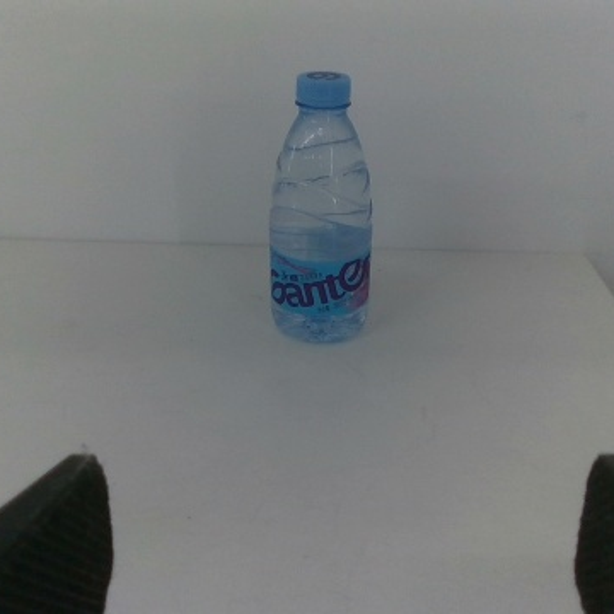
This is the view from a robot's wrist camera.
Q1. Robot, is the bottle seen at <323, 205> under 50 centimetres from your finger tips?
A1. yep

